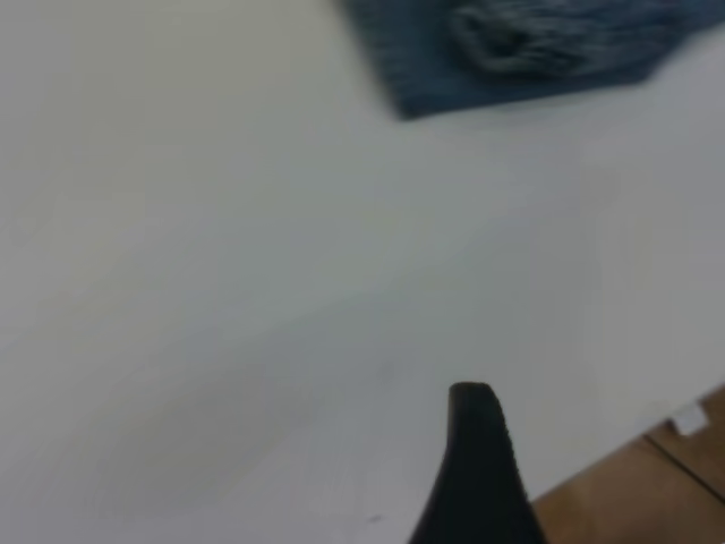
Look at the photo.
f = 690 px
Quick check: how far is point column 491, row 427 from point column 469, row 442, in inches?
Approximately 0.3 inches
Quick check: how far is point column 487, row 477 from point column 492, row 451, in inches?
Approximately 0.4 inches
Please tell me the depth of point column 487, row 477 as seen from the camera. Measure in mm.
Approximately 96 millimetres
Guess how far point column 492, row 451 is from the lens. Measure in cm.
Approximately 10.4 centimetres
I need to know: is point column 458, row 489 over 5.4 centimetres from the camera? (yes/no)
Yes
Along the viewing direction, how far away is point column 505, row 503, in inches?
Approximately 3.5 inches
